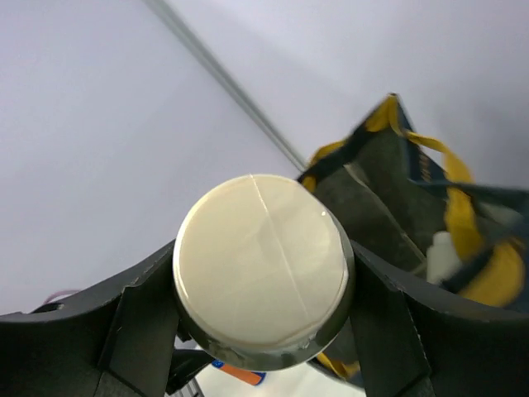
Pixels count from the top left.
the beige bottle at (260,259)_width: 6.2 centimetres
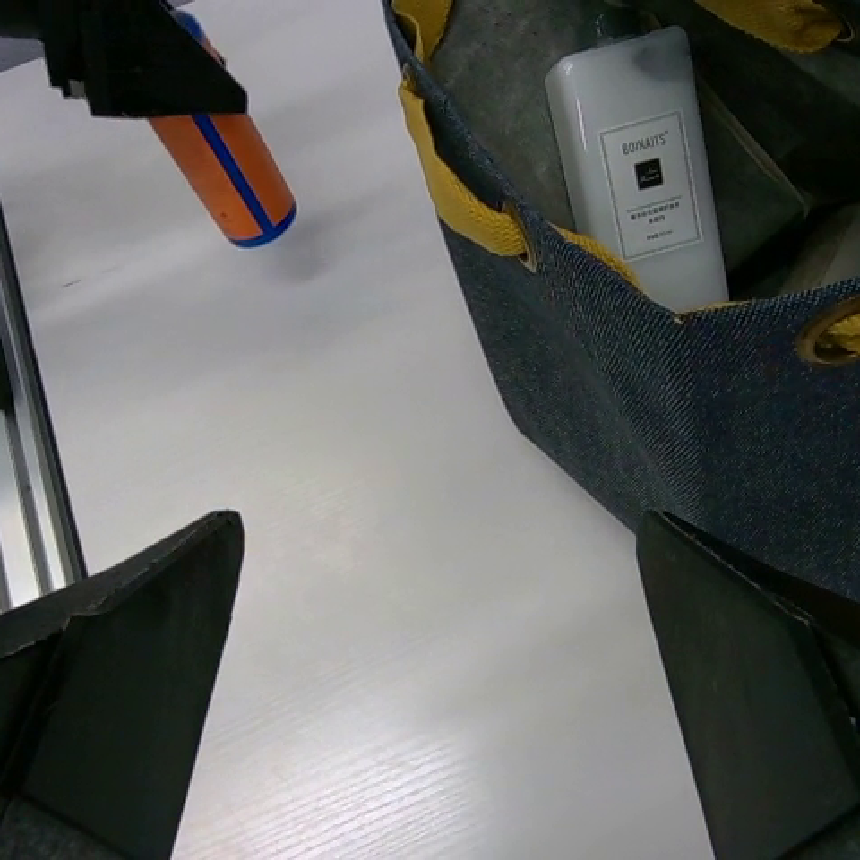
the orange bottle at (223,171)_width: 5.2 centimetres
